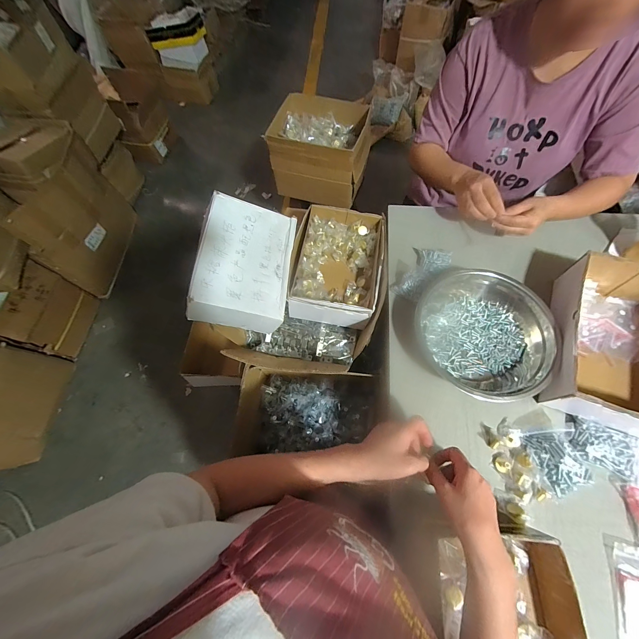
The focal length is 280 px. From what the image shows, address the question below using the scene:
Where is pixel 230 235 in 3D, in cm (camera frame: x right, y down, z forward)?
(-19.5, -18.4, 61.3)

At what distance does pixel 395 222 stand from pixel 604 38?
0.42 m

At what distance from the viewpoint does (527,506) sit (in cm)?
46.3

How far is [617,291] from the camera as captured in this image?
1.857ft

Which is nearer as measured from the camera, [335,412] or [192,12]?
[335,412]

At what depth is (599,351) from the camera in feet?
1.76

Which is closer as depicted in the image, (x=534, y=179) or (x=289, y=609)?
(x=289, y=609)

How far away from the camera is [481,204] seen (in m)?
0.57

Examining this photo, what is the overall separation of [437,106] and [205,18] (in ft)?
7.27

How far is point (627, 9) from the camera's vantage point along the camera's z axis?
0.42 m

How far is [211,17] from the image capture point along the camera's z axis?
191.9 centimetres

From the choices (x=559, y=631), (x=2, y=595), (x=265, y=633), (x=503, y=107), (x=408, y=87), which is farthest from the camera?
(x=408, y=87)

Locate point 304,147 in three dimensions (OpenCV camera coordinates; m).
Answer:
(-0.049, -0.560, 0.911)

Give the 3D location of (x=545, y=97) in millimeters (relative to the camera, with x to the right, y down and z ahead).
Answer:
(470, -462, 580)

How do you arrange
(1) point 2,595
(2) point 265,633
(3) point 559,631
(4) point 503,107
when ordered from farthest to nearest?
1. (4) point 503,107
2. (3) point 559,631
3. (2) point 265,633
4. (1) point 2,595

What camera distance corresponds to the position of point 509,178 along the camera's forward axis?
685mm

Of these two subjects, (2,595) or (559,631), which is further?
(559,631)

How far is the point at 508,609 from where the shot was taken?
0.29m

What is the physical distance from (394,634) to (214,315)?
1.755ft

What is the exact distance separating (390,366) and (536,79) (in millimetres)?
657

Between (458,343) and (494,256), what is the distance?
247 millimetres

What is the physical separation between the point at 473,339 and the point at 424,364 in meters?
0.12

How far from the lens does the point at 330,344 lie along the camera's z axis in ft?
2.32
